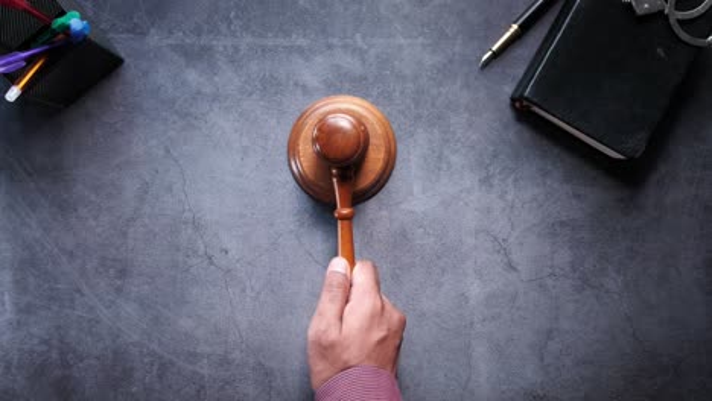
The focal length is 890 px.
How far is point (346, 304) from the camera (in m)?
0.688
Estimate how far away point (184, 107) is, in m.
0.804
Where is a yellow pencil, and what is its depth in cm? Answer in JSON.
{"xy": [25, 79], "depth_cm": 72.6}
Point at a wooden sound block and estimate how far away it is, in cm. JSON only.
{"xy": [320, 167], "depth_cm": 74.7}
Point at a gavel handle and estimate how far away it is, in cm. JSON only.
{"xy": [344, 213], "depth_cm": 70.0}
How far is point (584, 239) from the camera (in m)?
0.805
